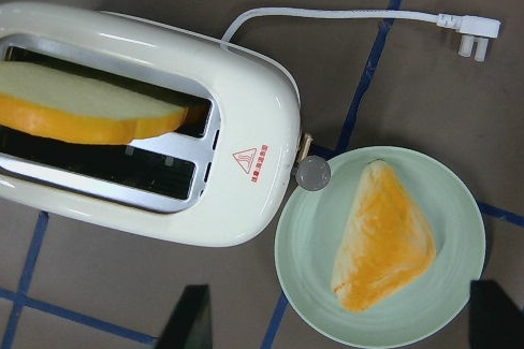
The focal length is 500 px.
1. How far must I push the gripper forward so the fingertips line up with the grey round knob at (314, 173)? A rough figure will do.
18 cm
